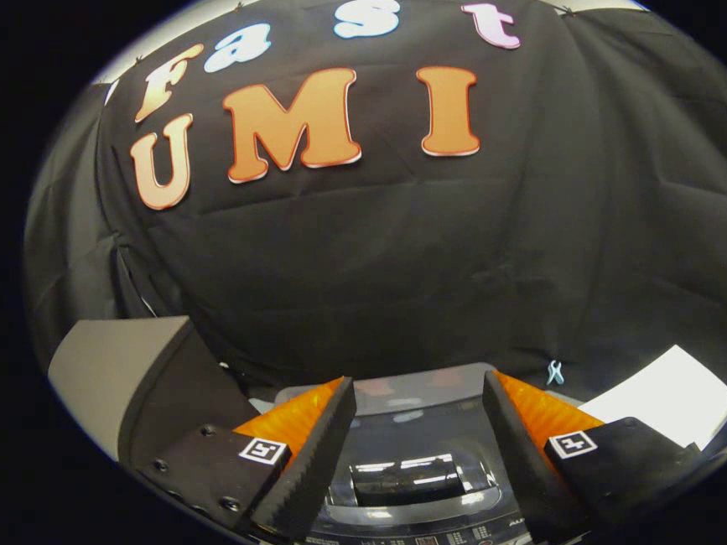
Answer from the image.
Depth comparison between the small pale blue clip at (555, 372) and the spot at (616, 127): which is farther? Return JSON.
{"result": "small pale blue clip at (555, 372)"}

Where along the depth axis is the spot at (376, 198), counting from the camera? [cm] Return JSON.
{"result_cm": 70.3}

Tell me the distance from the viewpoint to the spot at (363, 303). [cm] Return JSON.
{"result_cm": 84.8}

